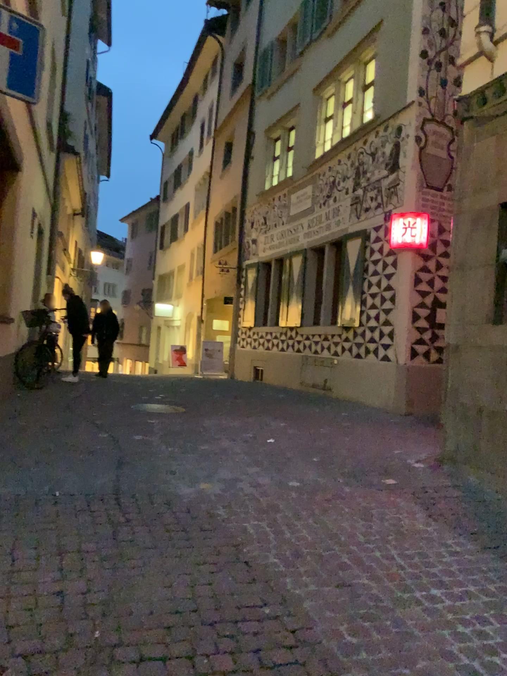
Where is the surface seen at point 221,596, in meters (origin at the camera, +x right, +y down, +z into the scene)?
(-0.14, 1.24, 2.60)

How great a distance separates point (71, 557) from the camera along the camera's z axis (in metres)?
2.78

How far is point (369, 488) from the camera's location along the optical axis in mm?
4504

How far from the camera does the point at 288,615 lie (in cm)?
252

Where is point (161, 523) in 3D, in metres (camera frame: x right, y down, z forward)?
(-0.55, 1.15, 3.35)

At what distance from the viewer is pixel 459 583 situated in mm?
2965

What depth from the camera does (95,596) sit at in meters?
2.45

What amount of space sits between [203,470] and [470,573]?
2185 millimetres

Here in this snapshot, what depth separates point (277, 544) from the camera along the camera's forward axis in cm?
326

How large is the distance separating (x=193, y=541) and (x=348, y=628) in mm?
1036

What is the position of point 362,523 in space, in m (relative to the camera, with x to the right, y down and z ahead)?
(0.73, 1.28, 3.71)

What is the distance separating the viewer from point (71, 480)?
3871 mm

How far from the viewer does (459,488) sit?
15.4ft

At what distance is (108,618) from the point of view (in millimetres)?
2305
